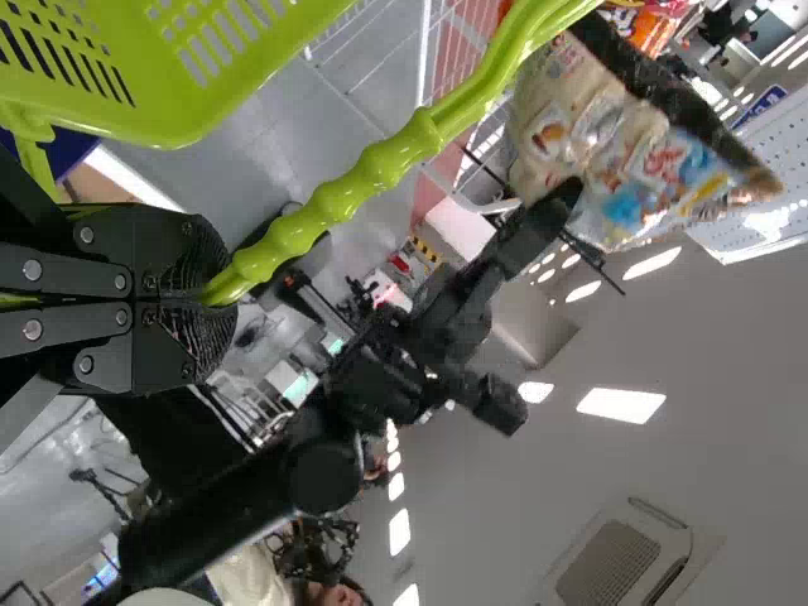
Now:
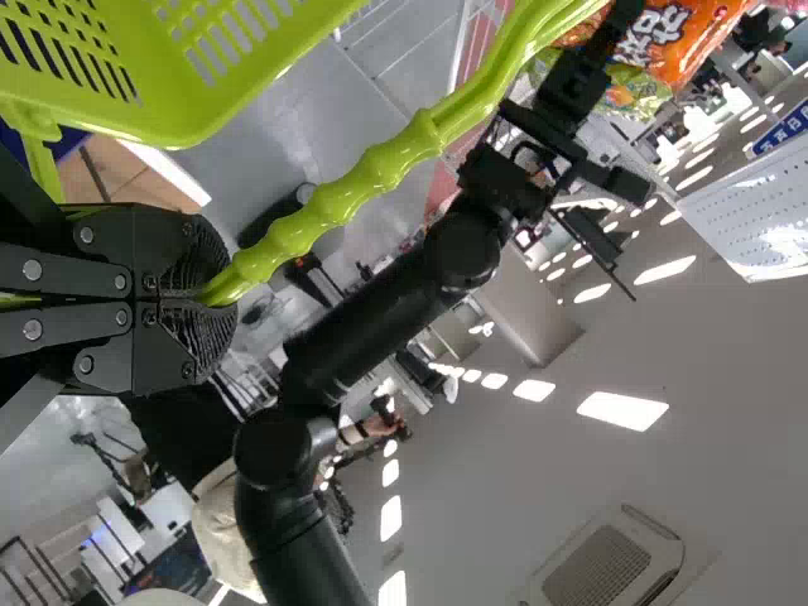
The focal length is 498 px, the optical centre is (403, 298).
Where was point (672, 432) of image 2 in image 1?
[670, 424]
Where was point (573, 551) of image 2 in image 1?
[583, 548]
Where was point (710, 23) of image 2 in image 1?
[658, 19]
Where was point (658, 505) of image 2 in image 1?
[663, 496]
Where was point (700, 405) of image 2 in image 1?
[696, 393]
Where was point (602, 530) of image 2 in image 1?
[610, 524]
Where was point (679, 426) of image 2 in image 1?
[678, 415]
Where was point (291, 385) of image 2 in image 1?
moved
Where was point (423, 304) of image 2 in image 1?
moved
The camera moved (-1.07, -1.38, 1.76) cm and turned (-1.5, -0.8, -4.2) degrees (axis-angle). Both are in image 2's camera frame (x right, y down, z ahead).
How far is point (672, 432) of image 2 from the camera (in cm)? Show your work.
Same point in image 1: (670, 424)
Lens distortion: small
With the camera's turn undone = (670, 424) rotated by (1.5, 0.8, 4.2) degrees = (668, 431)
Shift in x = 668 − 672 = -4 px, too small to triangulate
Depth ≈ 315.6 cm
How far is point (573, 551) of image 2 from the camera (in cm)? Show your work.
Same point in image 1: (583, 548)
Lens distortion: small
With the camera's turn undone = (583, 548) rotated by (1.5, 0.8, 4.2) degrees = (570, 546)
Shift in y = 546 − 551 = -5 px, too small to triangulate
Depth ≈ 281.9 cm
